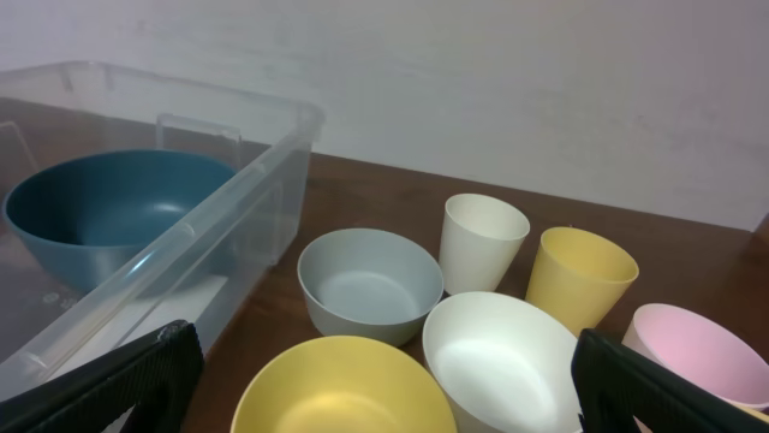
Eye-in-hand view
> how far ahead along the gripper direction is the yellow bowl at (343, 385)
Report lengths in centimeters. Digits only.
11.9
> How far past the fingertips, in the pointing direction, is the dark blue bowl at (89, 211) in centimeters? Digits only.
24.5
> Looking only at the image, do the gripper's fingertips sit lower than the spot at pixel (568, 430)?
no
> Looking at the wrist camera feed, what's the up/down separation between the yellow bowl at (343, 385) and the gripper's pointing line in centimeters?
14.3 down
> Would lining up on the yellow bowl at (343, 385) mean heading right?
no
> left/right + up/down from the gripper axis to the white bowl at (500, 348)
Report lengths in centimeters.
9.7 right; 16.1 down
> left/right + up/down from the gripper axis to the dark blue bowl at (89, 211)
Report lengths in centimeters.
26.5 left; 7.1 down
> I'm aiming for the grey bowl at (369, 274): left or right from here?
left
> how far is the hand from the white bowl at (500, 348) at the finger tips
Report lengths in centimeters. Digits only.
25.6
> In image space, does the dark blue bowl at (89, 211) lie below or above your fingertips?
above
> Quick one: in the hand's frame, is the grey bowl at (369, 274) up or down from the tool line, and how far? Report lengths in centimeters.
14.0 down
